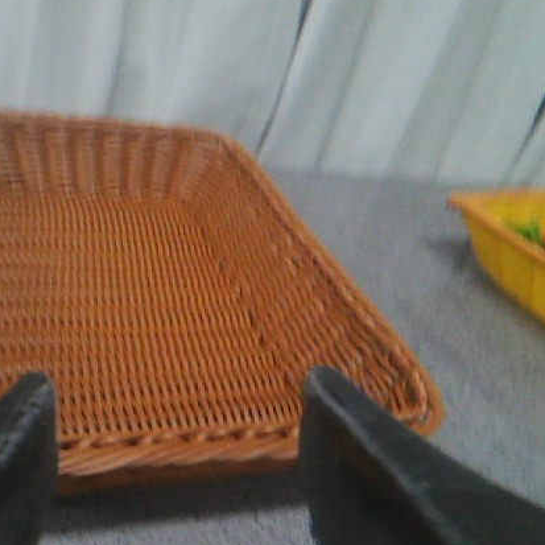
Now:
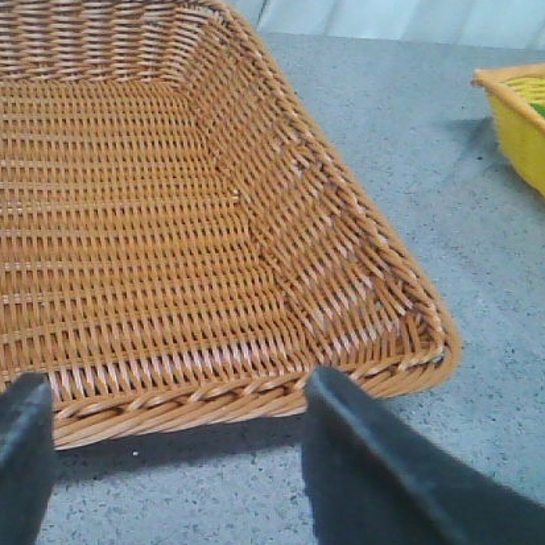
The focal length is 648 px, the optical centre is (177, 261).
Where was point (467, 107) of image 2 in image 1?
[447, 230]
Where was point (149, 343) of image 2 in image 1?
[158, 408]
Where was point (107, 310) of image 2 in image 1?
[121, 379]
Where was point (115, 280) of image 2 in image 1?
[128, 354]
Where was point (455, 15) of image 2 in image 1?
[432, 155]
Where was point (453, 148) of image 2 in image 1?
[435, 263]
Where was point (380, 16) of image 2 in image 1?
[364, 155]
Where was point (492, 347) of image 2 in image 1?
[482, 431]
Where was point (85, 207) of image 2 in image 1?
[102, 297]
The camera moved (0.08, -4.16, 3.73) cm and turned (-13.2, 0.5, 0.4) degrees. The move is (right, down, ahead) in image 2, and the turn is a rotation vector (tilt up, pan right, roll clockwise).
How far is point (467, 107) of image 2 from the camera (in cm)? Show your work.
Same point in image 1: (447, 230)
Lens distortion: small
With the camera's turn undone = (447, 230) rotated by (13.2, -0.5, -0.4) degrees = (450, 74)
Shift in y = 74 - 107 = -33 px
Pixels from centre = 74 - 261 = -187 px
Depth = (focal length · move down - pixels from centre · move ahead) / shift = (648 · (-4.16) - (-187) · 3.73) / (-33) = (-2695.68 - (-697.51)) / (-33) = -1998.17 / (-33) = 60.6 cm
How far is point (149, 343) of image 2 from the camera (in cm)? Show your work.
Same point in image 1: (158, 408)
Lens distortion: small
With the camera's turn undone = (158, 408) rotated by (13.2, -0.5, -0.4) degrees = (153, 256)
Shift in y = 256 - 343 = -87 px
Pixels from centre = 256 - 261 = -5 px
Depth = (focal length · move down - pixels from centre · move ahead) / shift = (648 · (-4.16) - (-5) · 3.73) / (-87) = (-2695.68 - (-18.65)) / (-87) = -2677.03 / (-87) = 30.8 cm
